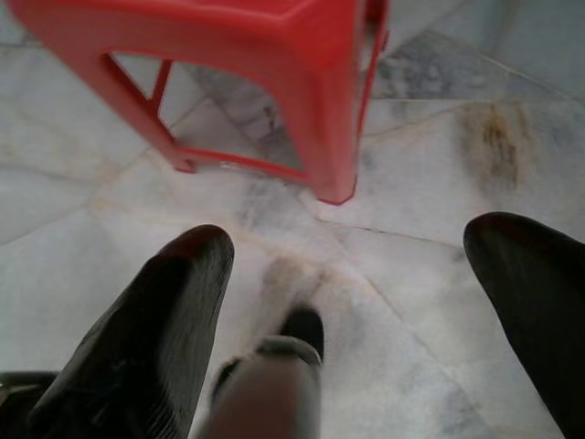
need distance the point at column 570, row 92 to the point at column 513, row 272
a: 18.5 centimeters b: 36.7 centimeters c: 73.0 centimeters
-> c
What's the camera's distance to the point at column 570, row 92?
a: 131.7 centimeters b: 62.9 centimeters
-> b
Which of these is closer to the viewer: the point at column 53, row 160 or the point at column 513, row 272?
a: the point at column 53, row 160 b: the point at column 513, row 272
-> b
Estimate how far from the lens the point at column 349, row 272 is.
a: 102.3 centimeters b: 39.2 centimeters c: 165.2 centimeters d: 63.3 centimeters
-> d
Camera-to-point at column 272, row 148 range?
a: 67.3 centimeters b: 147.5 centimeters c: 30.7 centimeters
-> a
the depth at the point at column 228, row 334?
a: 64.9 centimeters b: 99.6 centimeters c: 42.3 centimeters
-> a
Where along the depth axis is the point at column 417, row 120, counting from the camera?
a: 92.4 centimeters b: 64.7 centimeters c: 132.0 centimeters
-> b
